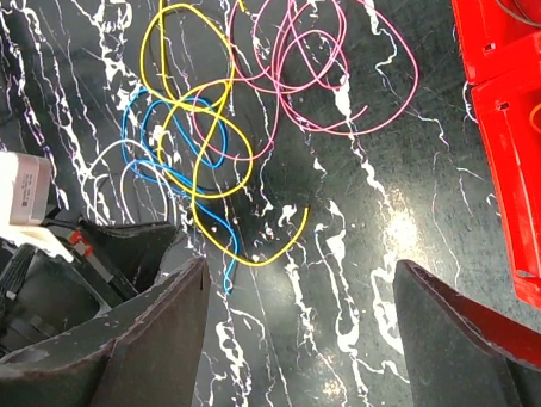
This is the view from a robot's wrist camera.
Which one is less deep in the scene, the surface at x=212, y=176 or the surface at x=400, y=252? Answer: The surface at x=400, y=252
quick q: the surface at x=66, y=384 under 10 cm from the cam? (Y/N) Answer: Y
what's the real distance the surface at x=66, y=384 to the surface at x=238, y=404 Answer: About 41.7 cm
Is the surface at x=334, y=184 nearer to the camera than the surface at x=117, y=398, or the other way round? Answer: The surface at x=117, y=398
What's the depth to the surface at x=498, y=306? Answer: About 28.5 cm
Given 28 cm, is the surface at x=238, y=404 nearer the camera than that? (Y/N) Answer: N
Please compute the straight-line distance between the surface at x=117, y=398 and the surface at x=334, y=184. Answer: About 27.3 cm
